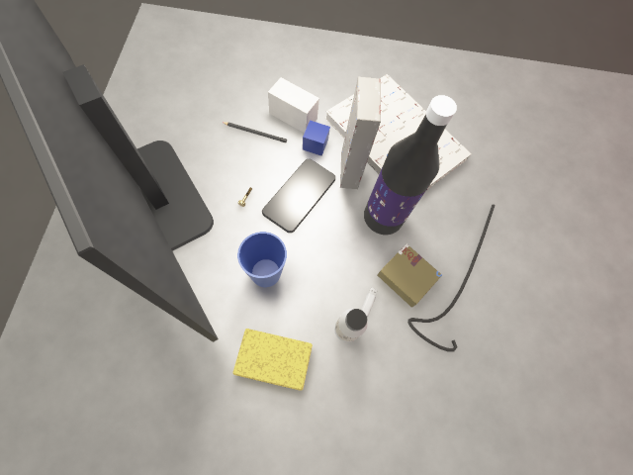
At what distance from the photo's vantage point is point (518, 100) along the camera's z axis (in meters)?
0.848

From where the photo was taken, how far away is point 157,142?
73.4cm

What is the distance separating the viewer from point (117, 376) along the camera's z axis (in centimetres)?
58.8

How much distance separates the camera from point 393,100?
0.797m

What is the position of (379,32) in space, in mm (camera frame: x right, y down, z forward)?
(328, -1073, 2006)

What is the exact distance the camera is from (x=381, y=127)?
2.526 ft

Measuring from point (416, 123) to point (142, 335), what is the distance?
641 millimetres

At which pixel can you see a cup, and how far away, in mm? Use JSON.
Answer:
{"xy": [262, 257], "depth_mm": 660}

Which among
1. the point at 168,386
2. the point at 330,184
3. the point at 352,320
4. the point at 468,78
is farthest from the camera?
the point at 468,78

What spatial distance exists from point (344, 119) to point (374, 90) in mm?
203

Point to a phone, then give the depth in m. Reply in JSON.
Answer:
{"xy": [299, 195], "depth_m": 0.715}

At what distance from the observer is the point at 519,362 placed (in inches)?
25.04

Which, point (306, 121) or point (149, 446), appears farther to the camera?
point (306, 121)

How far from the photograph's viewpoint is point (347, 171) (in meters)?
0.680

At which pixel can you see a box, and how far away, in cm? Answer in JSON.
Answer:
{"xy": [409, 275], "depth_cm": 65.0}

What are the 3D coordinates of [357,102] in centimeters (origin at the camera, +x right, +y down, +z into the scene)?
(6.0, -19.8, 56.2)

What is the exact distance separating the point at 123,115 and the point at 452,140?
2.165 feet

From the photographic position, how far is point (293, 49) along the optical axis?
85.9 cm

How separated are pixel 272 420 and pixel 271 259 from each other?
0.252 metres

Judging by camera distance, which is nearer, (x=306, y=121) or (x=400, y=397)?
(x=400, y=397)
